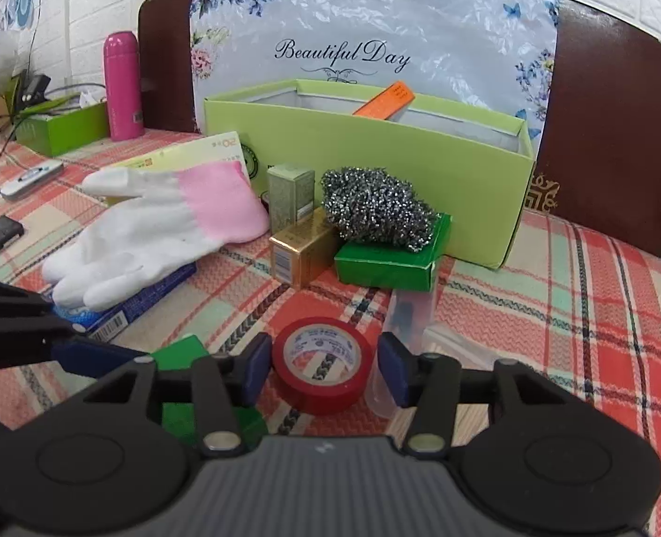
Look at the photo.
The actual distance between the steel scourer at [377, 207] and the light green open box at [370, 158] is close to 60 millimeters.
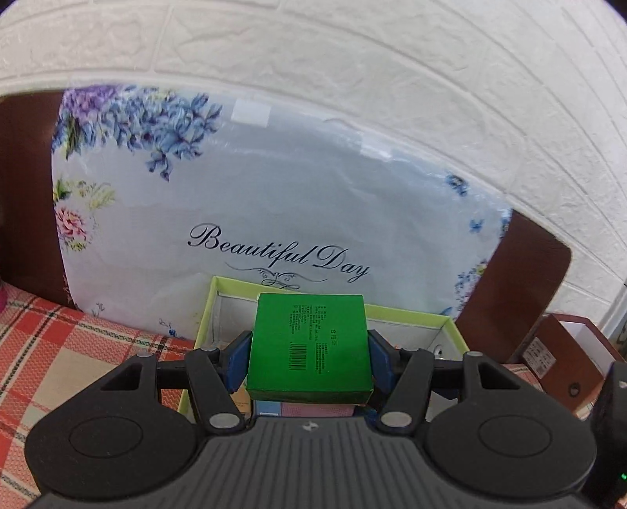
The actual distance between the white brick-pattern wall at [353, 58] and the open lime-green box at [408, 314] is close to 265 millimeters.
